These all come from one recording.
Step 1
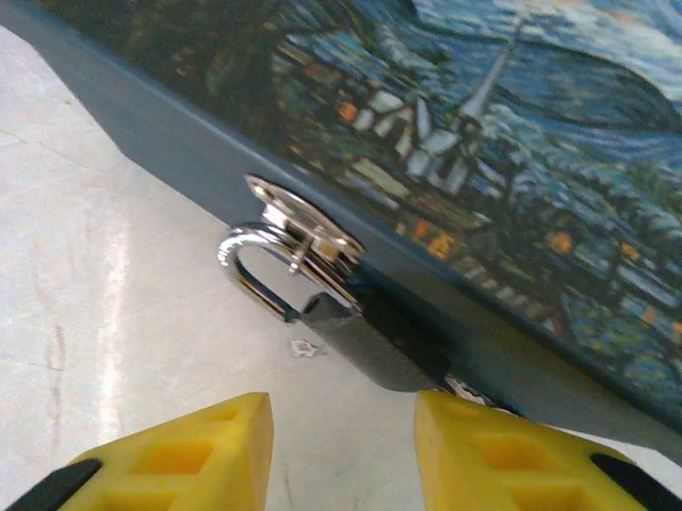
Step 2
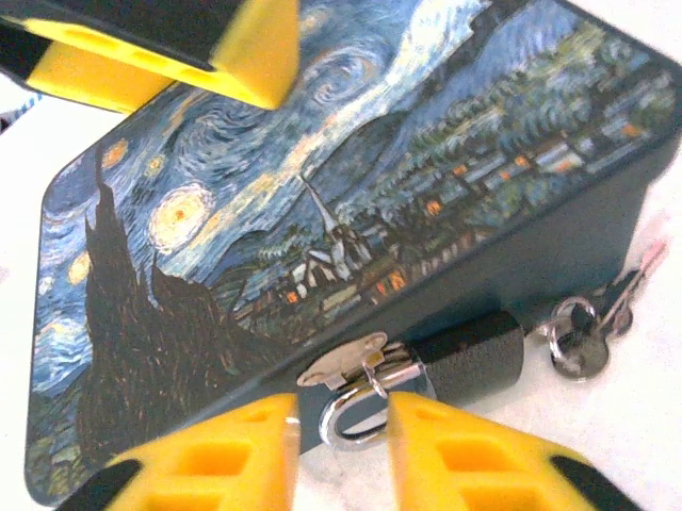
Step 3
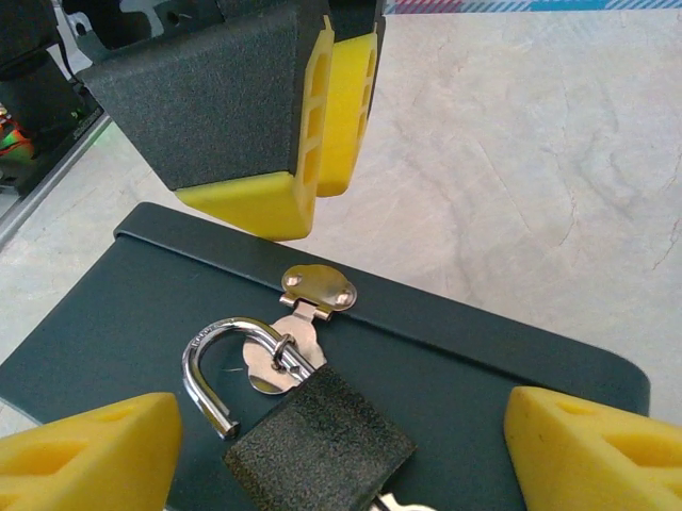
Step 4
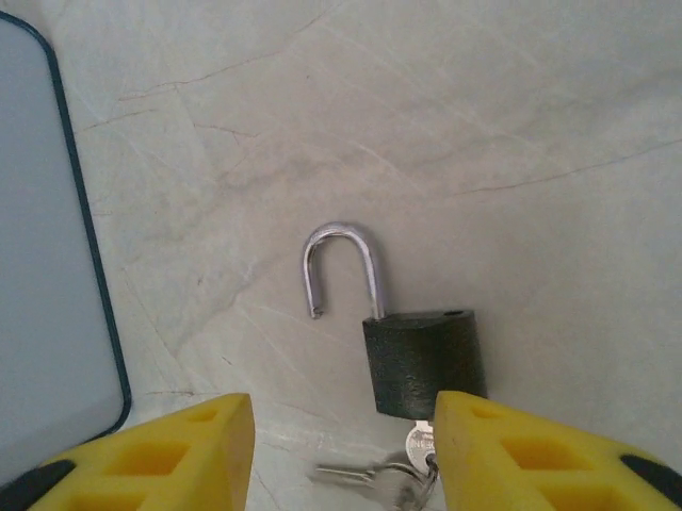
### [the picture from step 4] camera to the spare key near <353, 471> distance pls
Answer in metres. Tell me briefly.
It's about 0.139 m away.

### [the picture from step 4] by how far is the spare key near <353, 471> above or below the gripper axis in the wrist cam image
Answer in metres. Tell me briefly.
0.053 m down.

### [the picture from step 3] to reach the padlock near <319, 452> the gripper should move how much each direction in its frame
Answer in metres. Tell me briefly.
0.005 m to the left, 0.000 m down and 0.010 m back, gripper frame.

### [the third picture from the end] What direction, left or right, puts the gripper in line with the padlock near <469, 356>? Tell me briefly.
I'd say right.

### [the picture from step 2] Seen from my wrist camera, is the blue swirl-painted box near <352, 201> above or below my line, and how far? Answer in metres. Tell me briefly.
0.041 m up in the tool frame.

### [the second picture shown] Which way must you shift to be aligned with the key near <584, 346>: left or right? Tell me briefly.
Looks like right.

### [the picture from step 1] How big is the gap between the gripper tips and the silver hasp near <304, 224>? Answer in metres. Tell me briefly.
Around 0.045 m, I'd say.

